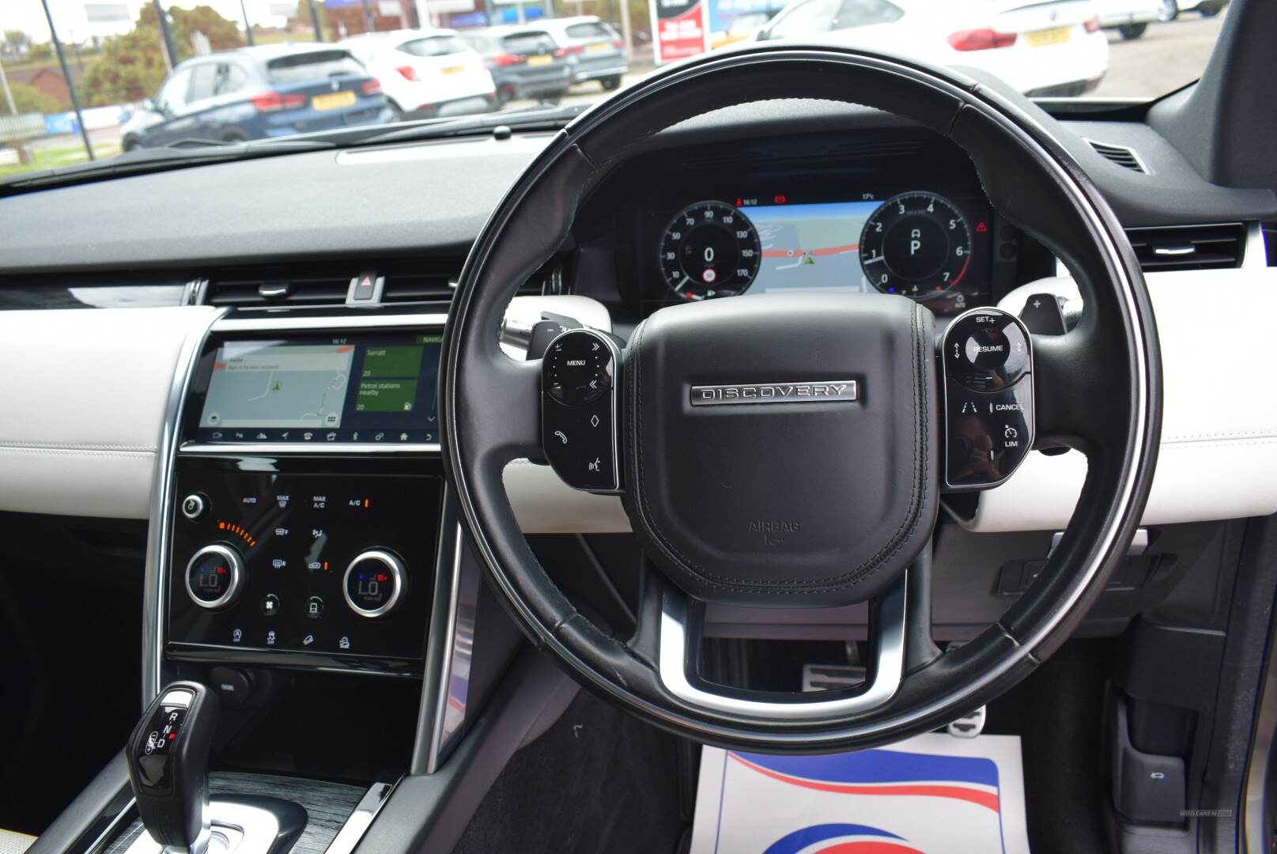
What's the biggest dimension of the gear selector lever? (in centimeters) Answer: 10.0 cm.
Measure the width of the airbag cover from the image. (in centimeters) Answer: 18.8 cm.
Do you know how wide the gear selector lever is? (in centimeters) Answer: 4.8 cm.
